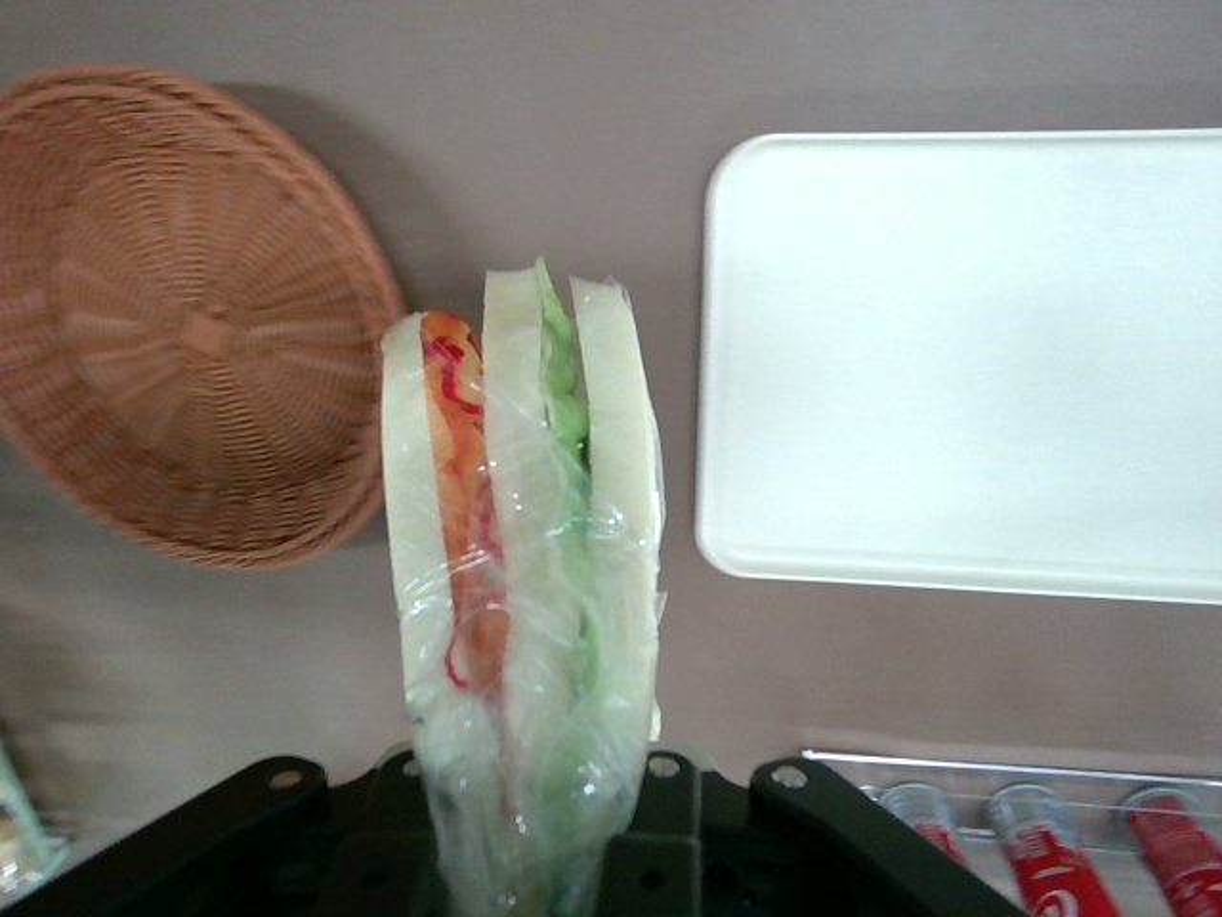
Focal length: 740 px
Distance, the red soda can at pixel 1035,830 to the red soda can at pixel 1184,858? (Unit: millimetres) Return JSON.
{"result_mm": 91}
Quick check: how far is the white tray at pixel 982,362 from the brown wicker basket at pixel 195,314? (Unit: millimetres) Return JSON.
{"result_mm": 469}
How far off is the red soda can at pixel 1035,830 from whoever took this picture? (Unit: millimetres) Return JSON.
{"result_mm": 512}
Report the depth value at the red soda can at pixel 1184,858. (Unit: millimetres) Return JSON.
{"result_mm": 496}
